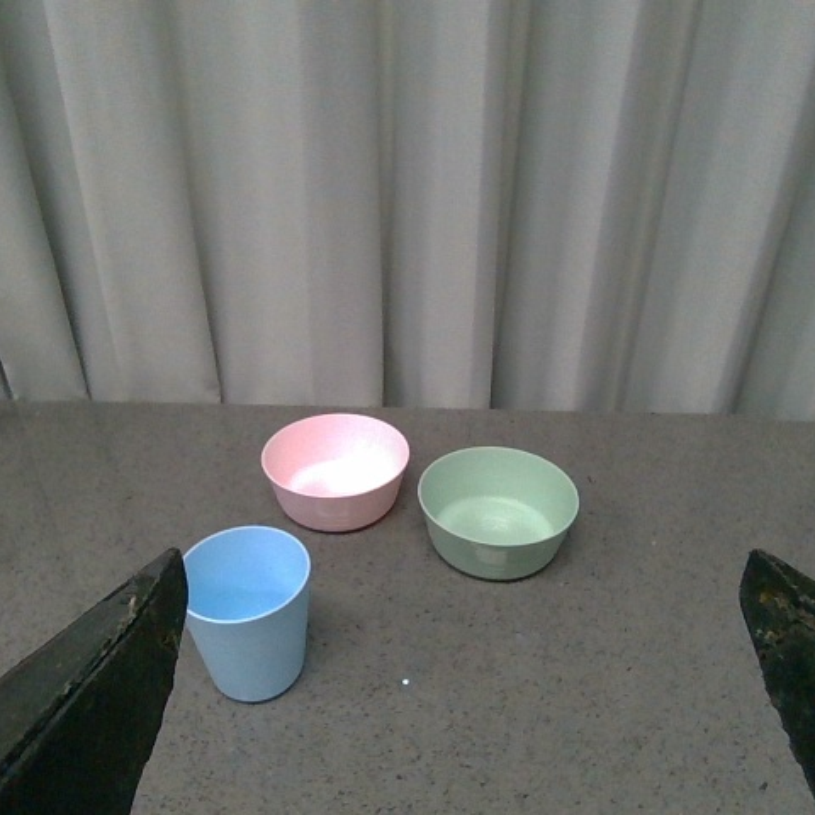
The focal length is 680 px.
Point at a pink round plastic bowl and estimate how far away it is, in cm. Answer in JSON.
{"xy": [335, 466], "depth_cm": 60.4}
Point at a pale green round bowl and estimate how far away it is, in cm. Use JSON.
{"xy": [501, 505], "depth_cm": 55.2}
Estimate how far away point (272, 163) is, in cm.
58.3
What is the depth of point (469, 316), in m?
0.659
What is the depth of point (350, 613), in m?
0.462
